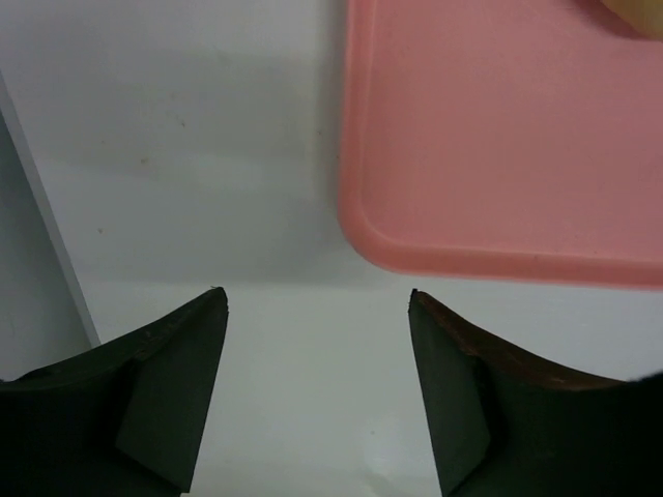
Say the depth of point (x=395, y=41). 0.145 m
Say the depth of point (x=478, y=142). 0.162 m
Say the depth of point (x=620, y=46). 0.139 m
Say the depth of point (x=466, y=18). 0.139 m
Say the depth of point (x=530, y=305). 0.205 m
